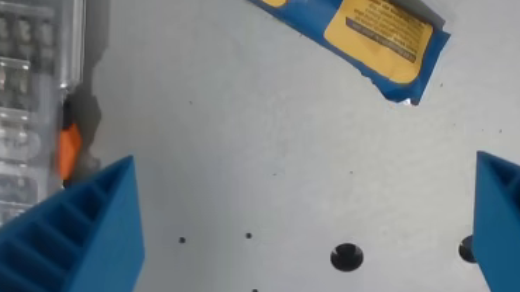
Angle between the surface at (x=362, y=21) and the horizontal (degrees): 8 deg
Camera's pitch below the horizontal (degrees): 67 deg
